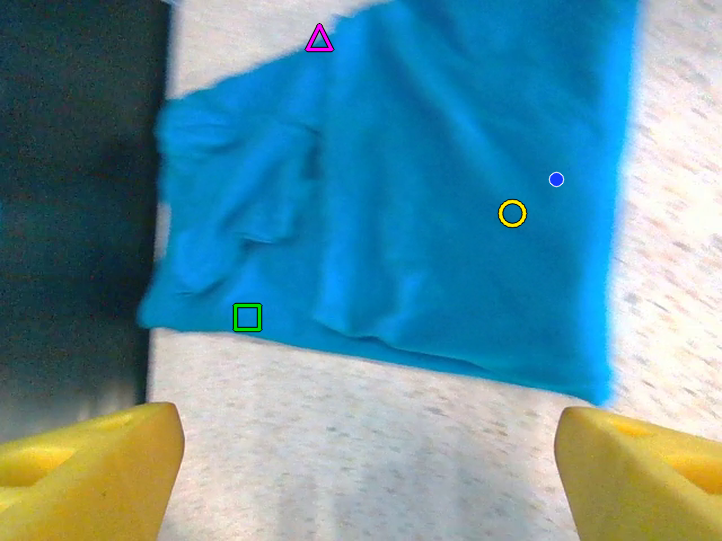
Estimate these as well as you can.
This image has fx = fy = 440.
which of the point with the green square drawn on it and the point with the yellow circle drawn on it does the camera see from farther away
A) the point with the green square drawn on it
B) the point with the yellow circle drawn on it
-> A
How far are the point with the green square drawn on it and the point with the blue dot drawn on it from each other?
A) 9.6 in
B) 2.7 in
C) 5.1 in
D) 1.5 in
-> A
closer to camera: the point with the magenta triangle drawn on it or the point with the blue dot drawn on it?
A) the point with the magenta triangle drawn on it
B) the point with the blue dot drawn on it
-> B
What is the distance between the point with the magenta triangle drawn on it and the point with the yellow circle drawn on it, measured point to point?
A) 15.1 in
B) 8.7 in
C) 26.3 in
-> B
